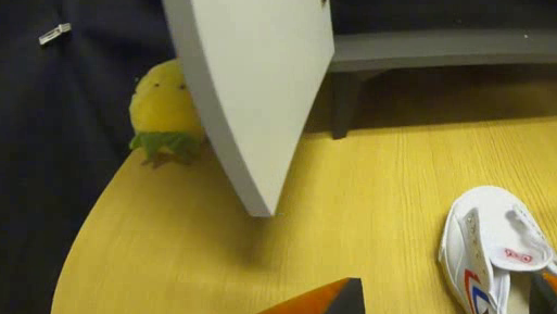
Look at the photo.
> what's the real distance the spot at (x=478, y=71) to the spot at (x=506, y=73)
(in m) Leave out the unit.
0.05
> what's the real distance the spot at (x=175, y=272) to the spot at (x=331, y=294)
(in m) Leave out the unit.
0.26
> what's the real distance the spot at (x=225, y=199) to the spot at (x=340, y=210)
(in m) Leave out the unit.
0.14
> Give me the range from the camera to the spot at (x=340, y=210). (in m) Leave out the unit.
0.35
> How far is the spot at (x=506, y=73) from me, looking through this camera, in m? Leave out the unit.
0.47
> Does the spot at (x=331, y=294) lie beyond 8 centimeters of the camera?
yep
